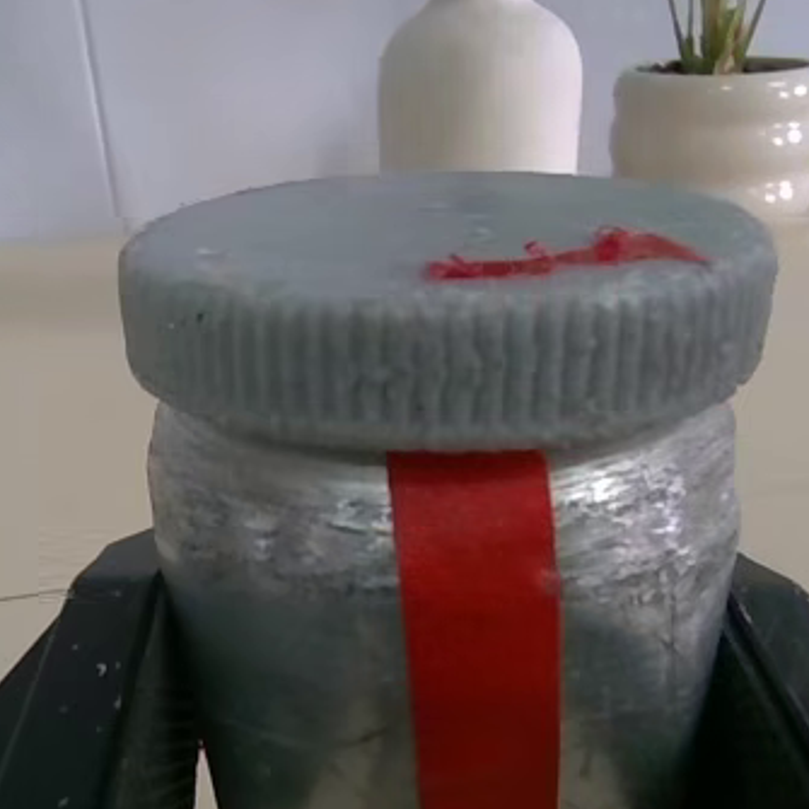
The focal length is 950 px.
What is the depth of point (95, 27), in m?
0.569
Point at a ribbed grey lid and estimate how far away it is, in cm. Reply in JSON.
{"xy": [286, 317], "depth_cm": 5.7}
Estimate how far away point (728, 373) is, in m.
0.062
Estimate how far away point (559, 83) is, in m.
0.379
